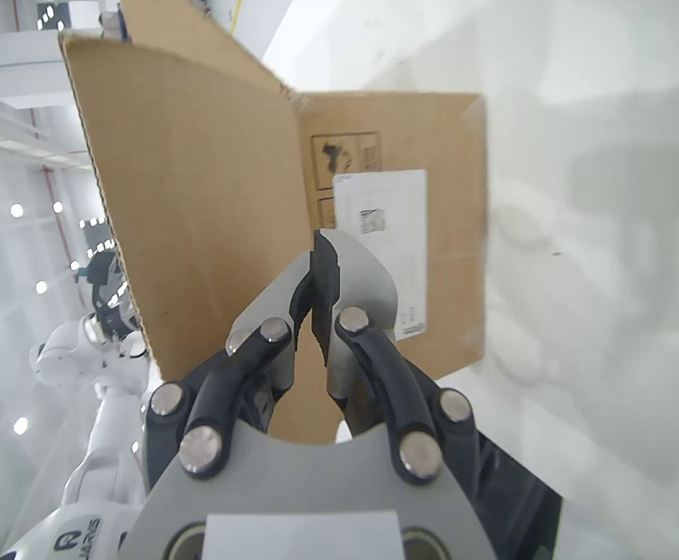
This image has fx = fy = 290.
the spot at pixel (414, 468) z-depth (inches):
2.3
measured depth of the spot at pixel (621, 177) (inches):
6.2
the spot at pixel (361, 414) z distance from camera (inches):
3.4
the spot at pixel (99, 283) depth estimate (inches):
17.2
line length the spot at pixel (361, 414) to the spot at pixel (119, 438) (inches):
27.0
farther from viewpoint the spot at pixel (272, 353) vs the spot at pixel (593, 124):
spot at pixel (593, 124)
